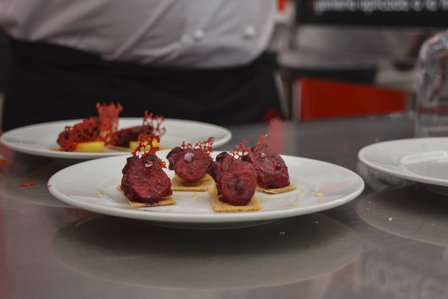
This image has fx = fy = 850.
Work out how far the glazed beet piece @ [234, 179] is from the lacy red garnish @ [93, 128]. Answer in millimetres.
The 3D distance between the glazed beet piece @ [234, 179] and the lacy red garnish @ [93, 128] comes to 294 mm.

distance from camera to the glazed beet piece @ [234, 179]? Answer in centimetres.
Relative to the camera, the glazed beet piece @ [234, 179] sits at a depth of 72.5 cm.

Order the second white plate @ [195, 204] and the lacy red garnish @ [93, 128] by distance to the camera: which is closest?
Looking at the second white plate @ [195, 204] and the lacy red garnish @ [93, 128], what sits nearer the lens is the second white plate.

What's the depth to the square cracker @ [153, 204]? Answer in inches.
From the lens, the square cracker @ [153, 204] is about 28.6 in away.

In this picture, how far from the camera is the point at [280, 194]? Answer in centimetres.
The point at [280, 194] lies at roughly 77.3 cm from the camera.

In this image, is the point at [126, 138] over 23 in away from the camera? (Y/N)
Y.

